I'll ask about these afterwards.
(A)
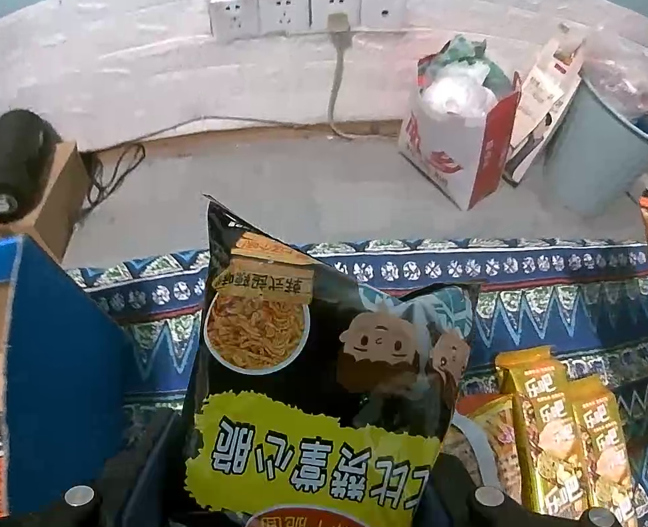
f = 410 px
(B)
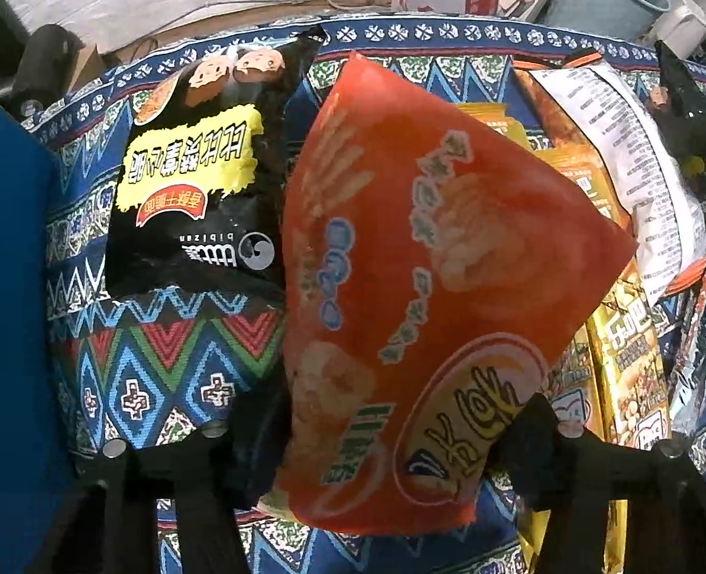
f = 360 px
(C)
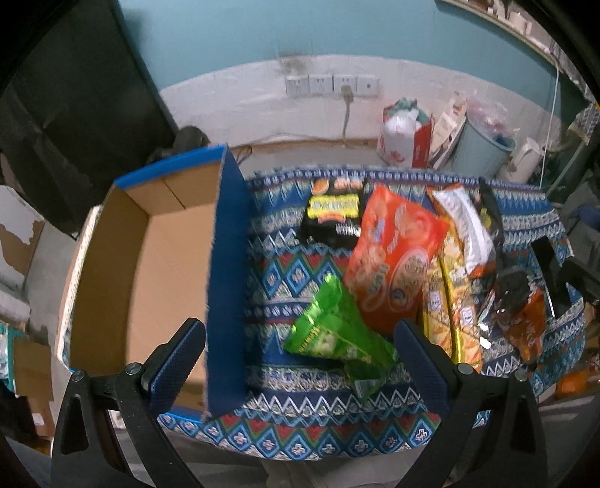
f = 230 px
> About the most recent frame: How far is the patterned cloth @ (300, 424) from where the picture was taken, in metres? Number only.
0.196
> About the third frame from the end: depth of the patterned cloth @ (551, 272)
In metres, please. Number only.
0.254
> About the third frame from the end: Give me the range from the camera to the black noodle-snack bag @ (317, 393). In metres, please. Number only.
0.085
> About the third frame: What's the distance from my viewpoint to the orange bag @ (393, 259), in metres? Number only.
0.220
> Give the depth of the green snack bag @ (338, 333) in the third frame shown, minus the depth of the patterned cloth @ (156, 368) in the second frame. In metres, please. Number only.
0.063
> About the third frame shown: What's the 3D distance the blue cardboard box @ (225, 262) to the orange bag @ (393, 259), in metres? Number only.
0.170
